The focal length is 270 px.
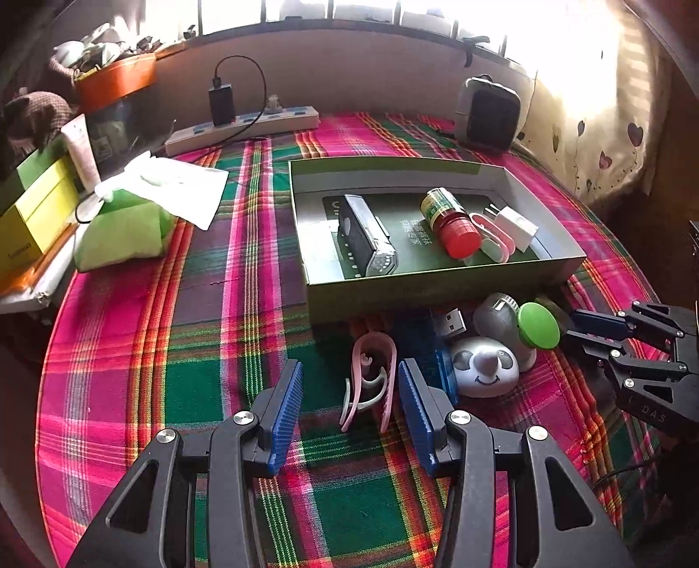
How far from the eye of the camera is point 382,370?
0.130 meters

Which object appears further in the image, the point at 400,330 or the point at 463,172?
the point at 463,172

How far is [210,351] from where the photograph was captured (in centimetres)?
14.0

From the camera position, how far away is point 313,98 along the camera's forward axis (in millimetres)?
459

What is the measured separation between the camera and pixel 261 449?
0.215ft

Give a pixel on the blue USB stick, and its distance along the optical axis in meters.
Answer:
(446, 326), 0.132 meters

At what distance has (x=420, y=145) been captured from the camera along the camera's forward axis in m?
0.351

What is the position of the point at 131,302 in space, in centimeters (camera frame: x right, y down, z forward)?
(-16.4, 0.4, 15.4)

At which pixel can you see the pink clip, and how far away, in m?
(371,380), 0.129 m

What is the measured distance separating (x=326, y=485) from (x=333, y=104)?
0.627m

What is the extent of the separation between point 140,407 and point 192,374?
0.042 m

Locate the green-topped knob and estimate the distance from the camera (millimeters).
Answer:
[538, 326], 128 millimeters

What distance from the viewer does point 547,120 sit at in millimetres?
440

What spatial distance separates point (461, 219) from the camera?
0.179 meters

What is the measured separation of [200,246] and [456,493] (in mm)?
224

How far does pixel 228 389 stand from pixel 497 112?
0.522m

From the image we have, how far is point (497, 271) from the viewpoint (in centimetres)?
15.0

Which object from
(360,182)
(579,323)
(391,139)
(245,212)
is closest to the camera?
(579,323)

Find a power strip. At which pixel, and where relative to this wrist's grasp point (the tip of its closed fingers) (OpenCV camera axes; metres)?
(291, 122), offset (-0.091, -0.313, 0.225)

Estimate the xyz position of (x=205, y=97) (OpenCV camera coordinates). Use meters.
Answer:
(-0.309, -0.432, 0.399)

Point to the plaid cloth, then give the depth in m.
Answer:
[131,358], 0.129 m

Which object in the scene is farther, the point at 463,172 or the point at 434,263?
the point at 463,172
